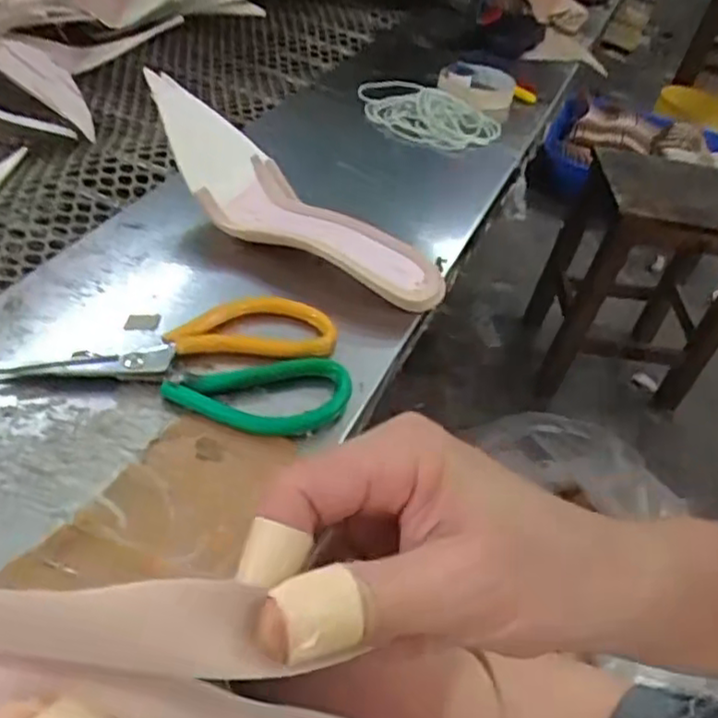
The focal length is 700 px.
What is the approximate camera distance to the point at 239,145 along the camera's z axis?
20.29 inches

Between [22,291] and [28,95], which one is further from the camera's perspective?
[28,95]

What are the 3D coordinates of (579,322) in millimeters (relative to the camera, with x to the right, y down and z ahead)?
(435, -72, 1375)

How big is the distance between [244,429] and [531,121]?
50.0cm

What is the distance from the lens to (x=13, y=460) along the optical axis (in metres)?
0.346

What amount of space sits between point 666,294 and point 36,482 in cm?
149.0

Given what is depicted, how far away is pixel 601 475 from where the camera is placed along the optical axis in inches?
46.14

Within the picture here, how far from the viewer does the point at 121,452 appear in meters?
0.357

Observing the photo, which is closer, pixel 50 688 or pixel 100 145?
pixel 50 688

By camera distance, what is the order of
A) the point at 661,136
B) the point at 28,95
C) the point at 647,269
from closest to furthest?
1. the point at 28,95
2. the point at 647,269
3. the point at 661,136

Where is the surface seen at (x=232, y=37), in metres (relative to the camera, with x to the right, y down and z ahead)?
(-0.143, -0.362, 0.783)

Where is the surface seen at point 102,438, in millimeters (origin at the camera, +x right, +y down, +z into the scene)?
(-133, 42, 363)

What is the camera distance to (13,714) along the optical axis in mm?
123

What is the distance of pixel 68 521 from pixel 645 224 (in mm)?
1073

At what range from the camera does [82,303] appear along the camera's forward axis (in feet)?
1.418

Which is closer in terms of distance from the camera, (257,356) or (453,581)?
(453,581)

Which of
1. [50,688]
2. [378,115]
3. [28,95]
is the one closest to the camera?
[50,688]

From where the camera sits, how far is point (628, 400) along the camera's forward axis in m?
1.599

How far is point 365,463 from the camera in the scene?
7.66 inches

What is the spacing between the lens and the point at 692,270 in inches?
60.28

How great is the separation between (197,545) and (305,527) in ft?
0.525

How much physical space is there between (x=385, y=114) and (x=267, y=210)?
22.5cm

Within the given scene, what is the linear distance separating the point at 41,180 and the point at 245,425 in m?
0.297
